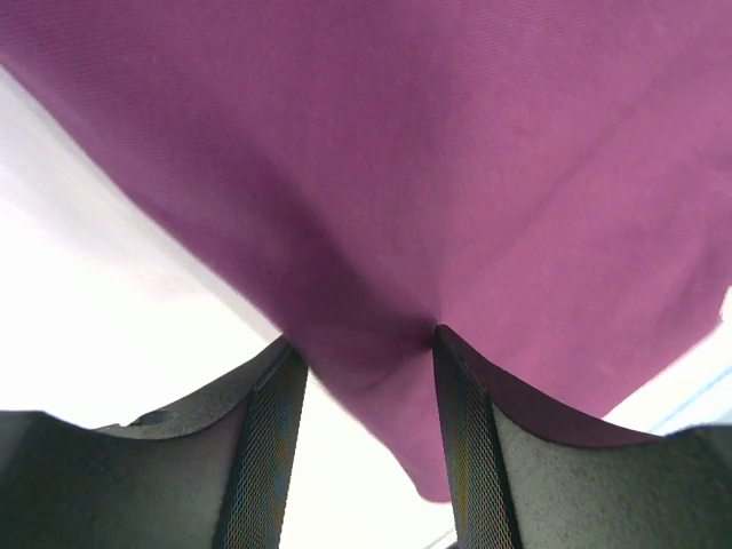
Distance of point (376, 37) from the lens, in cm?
approx. 10.6 cm
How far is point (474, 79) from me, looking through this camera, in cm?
approx. 11.9 cm
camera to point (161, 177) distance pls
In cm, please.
approx. 11.6 cm
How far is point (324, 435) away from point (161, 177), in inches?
approx. 6.1 in
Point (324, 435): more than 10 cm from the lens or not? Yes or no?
yes
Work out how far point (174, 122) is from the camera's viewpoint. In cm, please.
approx. 10.8 cm
